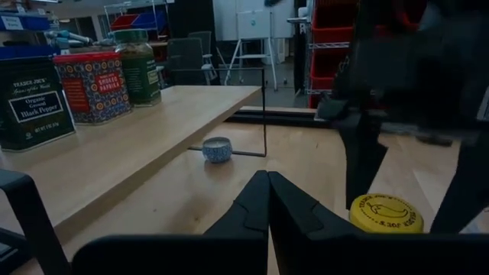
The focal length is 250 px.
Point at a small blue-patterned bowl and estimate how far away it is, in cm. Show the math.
Position in the image: (216, 147)
Opposite edges: (202, 150), (231, 150)
Apparent size = 231 − 202 = 29 px
Physical size ≈ 6.1 cm
Depth = focal length × physical size / apparent size = 250 × 6.1 / 29 = 52.6 cm
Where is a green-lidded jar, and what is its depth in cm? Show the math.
Position in the image: (134, 50)
Opposite edges: (129, 29), (145, 106)
Apparent size = √((145 − 129)² + (106 − 29)²) = 79 px
Physical size ≈ 10.8 cm
Depth = focal length × physical size / apparent size = 250 × 10.8 / 79 = 34.2 cm
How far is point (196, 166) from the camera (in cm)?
50.5
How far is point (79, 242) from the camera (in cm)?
32.3
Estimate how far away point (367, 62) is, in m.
0.17
